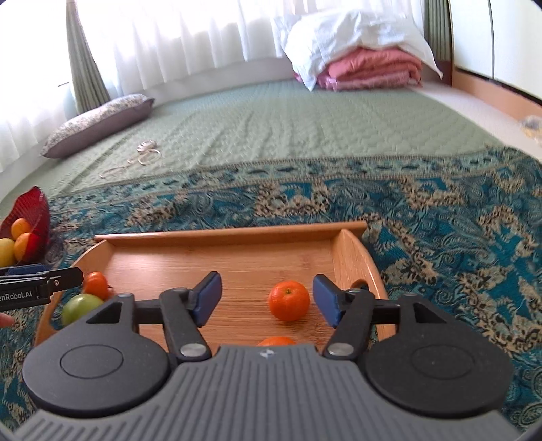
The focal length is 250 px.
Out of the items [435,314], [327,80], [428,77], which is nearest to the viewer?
[435,314]

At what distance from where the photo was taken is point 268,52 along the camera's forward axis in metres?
1.22

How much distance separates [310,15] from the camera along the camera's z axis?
100.5cm

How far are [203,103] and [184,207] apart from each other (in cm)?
94.0

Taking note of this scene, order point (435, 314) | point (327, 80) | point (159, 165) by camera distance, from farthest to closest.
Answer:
point (327, 80) → point (159, 165) → point (435, 314)

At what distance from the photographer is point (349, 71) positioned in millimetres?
915

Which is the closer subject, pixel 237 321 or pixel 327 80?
pixel 237 321

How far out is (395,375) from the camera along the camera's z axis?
0.04 m

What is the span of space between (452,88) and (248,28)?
120.6 cm

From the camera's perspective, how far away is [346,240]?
0.26m

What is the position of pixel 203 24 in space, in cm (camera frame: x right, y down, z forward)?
(-36.7, -109.2, 111.2)

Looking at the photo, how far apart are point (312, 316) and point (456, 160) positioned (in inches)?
17.38

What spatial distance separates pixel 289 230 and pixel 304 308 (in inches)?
4.07

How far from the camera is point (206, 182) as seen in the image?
0.45 metres

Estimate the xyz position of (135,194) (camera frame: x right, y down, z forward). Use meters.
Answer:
(-0.266, -0.042, 0.460)

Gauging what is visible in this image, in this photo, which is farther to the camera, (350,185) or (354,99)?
(354,99)

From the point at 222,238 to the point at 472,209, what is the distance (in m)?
0.36

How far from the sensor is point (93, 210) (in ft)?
1.45

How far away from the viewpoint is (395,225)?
0.30 metres

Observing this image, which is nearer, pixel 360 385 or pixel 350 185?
pixel 360 385

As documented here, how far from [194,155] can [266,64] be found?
41.02 inches

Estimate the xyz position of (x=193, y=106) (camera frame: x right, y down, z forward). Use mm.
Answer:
(-367, -539, 1126)

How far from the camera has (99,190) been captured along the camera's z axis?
50.6 cm
